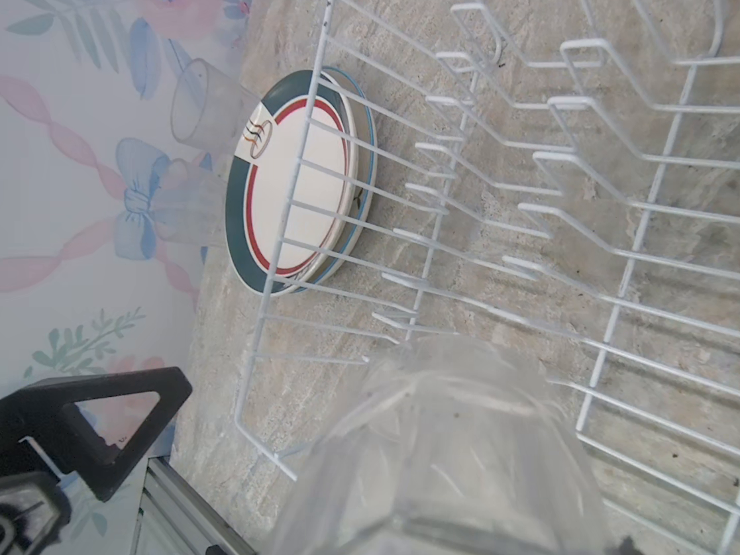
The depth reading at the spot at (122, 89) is 0.63 meters.
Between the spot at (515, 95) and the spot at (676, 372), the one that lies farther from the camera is the spot at (515, 95).
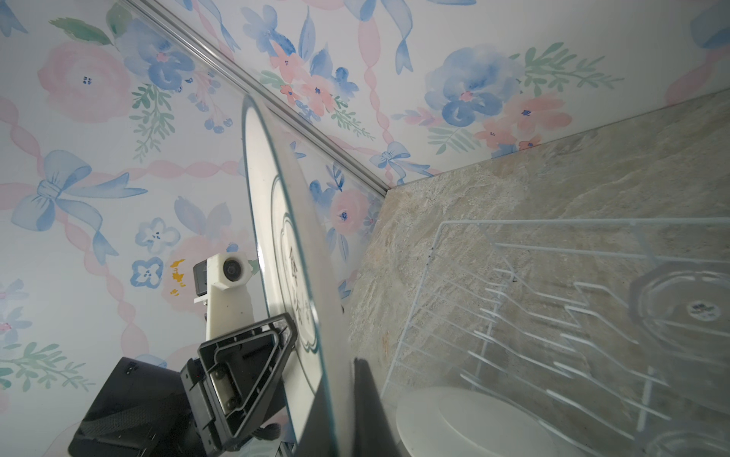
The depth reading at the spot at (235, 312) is 0.24 meters.
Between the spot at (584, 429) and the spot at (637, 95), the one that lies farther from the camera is the spot at (637, 95).
